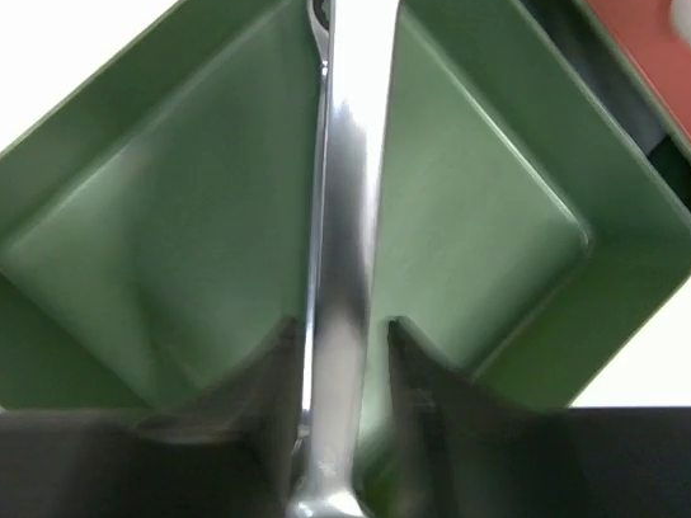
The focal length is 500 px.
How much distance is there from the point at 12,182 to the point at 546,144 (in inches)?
7.70

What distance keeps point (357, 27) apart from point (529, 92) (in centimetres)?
11.3

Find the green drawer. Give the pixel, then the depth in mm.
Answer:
(130, 208), 195 mm

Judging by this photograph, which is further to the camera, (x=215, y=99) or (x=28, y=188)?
(x=215, y=99)

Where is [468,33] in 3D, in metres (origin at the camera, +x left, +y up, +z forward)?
(-0.047, 0.086, 0.188)

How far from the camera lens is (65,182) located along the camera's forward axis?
18.7 cm

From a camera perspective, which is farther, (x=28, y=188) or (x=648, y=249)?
(x=648, y=249)

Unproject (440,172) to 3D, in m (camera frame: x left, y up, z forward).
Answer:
(-0.041, 0.038, 0.216)

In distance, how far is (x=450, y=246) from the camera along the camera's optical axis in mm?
219

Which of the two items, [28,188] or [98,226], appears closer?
[28,188]

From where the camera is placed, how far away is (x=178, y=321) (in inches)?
7.97

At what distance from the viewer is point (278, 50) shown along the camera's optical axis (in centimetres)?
19.9

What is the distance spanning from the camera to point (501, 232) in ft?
0.730

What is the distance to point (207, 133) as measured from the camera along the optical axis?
19.7 centimetres

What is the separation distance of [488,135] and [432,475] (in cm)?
18.5

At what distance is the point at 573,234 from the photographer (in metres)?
0.227

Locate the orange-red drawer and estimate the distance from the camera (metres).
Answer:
(630, 56), 0.136 metres

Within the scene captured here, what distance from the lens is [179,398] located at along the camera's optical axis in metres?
0.205

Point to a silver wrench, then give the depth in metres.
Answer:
(347,184), 0.105 metres

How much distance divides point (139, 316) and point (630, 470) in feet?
0.643
